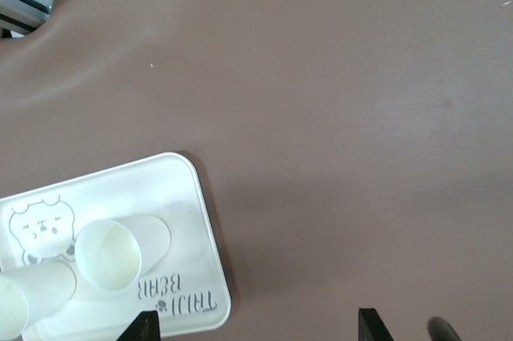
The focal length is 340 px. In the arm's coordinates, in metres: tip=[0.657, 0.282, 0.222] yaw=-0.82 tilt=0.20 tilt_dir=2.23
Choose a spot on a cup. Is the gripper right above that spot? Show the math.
Cup: pixel (118, 249)
Where the gripper would land: (308, 224)
Error right in the picture: about -0.218 m
Error up in the picture: about -0.029 m
Picture right, in the arm's axes = (cos(yaw), sin(yaw)) = (cos(-0.82), sin(-0.82)) = (0.682, -0.731)
Picture up, in the arm's axes = (-sin(yaw), cos(yaw)) = (0.731, 0.682)
Move = error right * picture right + error up * picture up = -0.218 * (0.682, -0.731) + (-0.029) * (0.731, 0.682) = (-0.170, 0.140) m
Goal = tip + move = (0.657, 0.282) + (-0.170, 0.140) = (0.487, 0.422) m
Distance to move = sqrt((-0.170)^2 + 0.140^2) = 0.220 m
Lined up (within 0.02 m)? 0.220 >= 0.02, so no
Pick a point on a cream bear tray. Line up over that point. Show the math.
Cream bear tray: pixel (41, 220)
Where the gripper would land: (308, 224)
Error right in the picture: about -0.358 m
Error up in the picture: about -0.004 m
Picture right, in the arm's axes = (cos(yaw), sin(yaw)) = (cos(-0.82), sin(-0.82)) = (0.682, -0.731)
Picture up, in the arm's axes = (-sin(yaw), cos(yaw)) = (0.731, 0.682)
Move = error right * picture right + error up * picture up = -0.358 * (0.682, -0.731) + (-0.004) * (0.731, 0.682) = (-0.247, 0.259) m
Goal = tip + move = (0.657, 0.282) + (-0.247, 0.259) = (0.410, 0.541) m
Distance to move = sqrt((-0.247)^2 + 0.259^2) = 0.358 m
Lined up before moving (within 0.02 m)? 0.358 >= 0.02, so no
